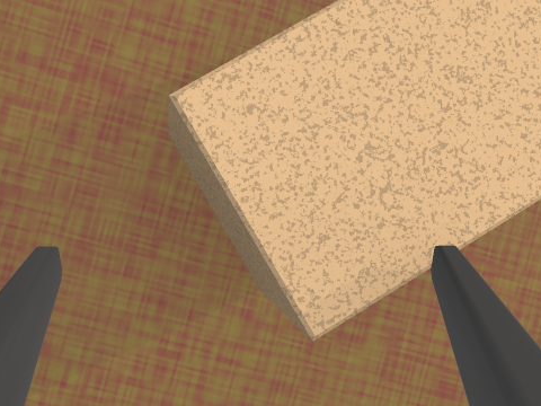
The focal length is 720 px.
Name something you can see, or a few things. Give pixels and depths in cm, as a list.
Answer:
- box (398,137): 12.4 cm

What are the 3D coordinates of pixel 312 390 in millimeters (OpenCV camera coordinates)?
(11, 51, 195)

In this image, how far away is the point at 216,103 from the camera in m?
0.119

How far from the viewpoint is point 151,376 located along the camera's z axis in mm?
189

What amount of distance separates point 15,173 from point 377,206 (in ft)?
0.340

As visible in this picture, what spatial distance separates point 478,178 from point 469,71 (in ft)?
0.062

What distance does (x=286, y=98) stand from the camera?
121 millimetres

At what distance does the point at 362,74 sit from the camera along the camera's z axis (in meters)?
0.123

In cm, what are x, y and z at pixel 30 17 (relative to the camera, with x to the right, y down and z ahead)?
(-6.2, -4.8, 18.4)

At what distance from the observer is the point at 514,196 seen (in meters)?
0.127

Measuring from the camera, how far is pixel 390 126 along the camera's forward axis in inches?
4.86

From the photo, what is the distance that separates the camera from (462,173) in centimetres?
12.5

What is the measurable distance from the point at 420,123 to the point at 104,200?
3.71 inches

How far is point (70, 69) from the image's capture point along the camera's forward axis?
0.185 meters
